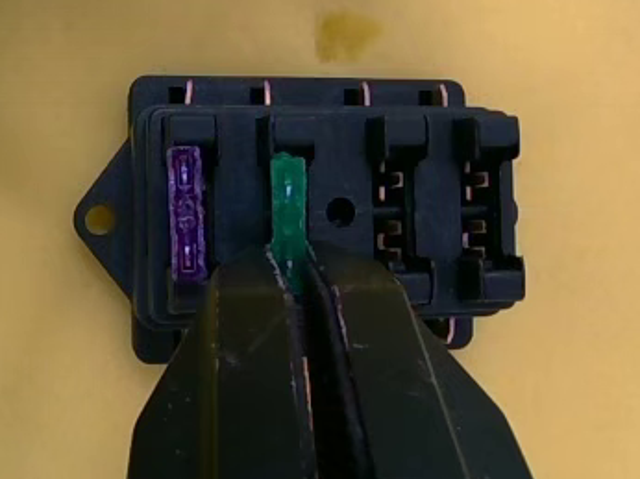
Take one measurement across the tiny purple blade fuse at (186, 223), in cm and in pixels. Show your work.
True size: about 2.1 cm
Opposite edges: (184, 146), (189, 281)
Size in pixels = sqrt((189 - 184)^2 + (281 - 146)^2) = 135 px
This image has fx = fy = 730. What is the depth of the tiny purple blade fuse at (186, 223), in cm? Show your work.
Depth = focal length * true size / size in pixels = 730 * 2.1 / 135 = 11.4 cm
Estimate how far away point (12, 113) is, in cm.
13.3
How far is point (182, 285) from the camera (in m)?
0.116
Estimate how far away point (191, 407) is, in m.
0.066
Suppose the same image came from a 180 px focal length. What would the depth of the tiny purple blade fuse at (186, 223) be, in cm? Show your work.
Depth = focal length * true size / size in pixels = 180 * 2.1 / 135 = 2.8 cm
